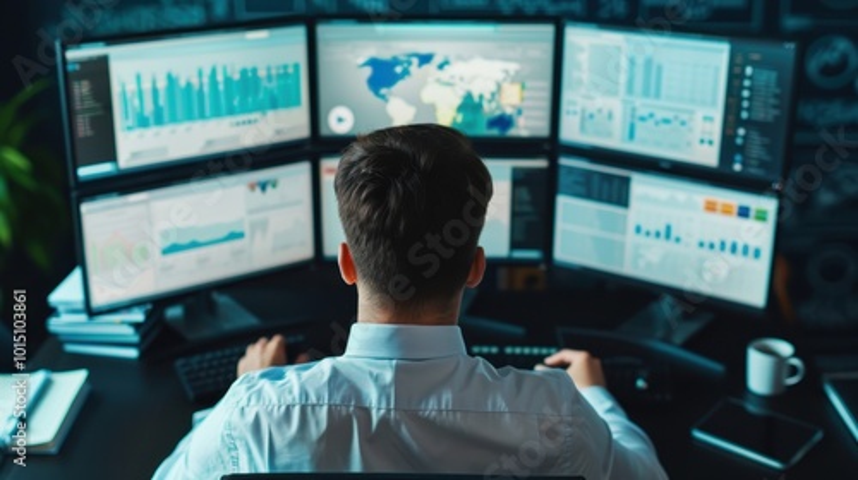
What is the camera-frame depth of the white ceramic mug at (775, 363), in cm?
222.5
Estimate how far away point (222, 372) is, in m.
2.260
